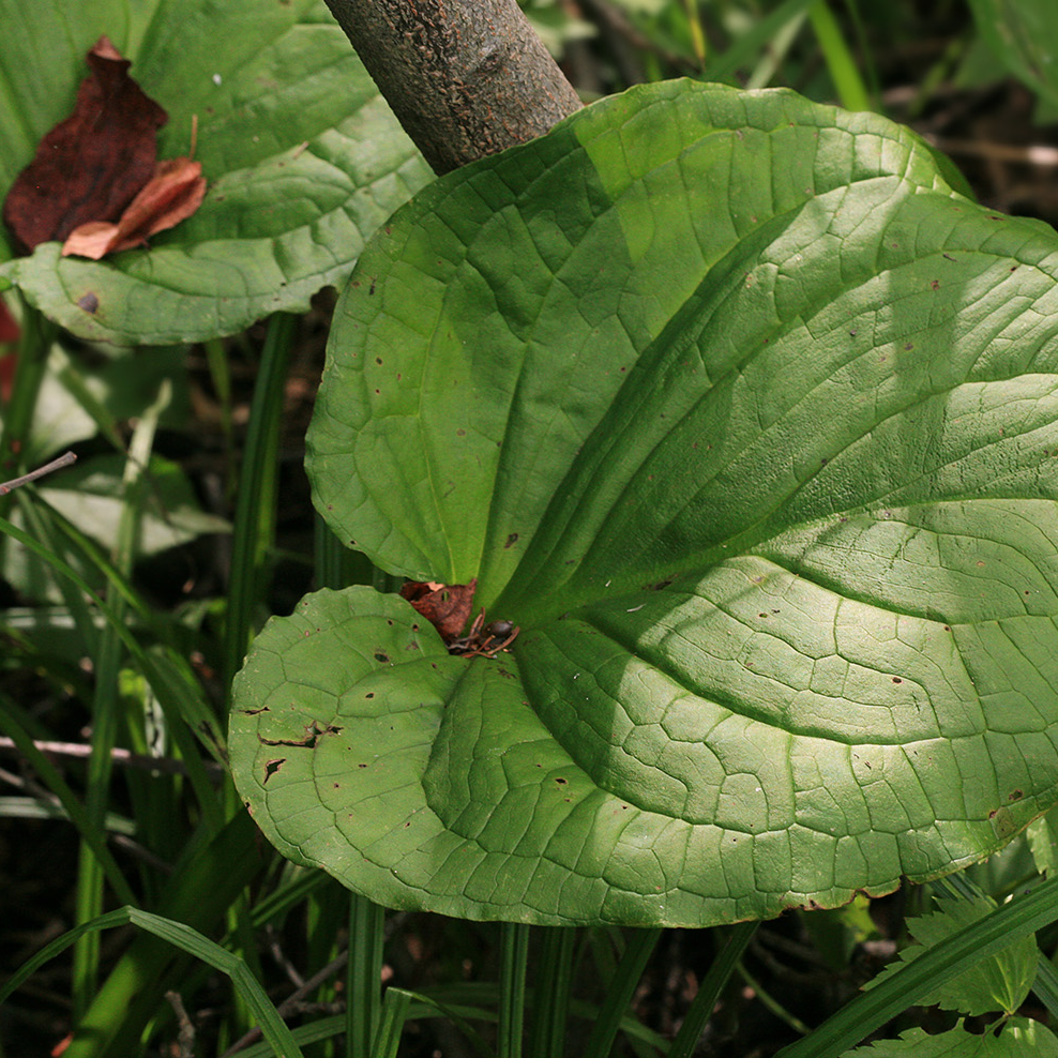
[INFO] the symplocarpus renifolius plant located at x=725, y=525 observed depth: 0.422 metres
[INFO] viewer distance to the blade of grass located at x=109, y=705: 0.487 metres
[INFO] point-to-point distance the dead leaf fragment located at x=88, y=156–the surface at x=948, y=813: 0.356 metres
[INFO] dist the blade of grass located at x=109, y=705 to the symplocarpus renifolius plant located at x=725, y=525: 0.224 metres
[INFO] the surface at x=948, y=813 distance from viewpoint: 0.372 metres
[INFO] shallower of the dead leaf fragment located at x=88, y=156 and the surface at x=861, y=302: the surface at x=861, y=302
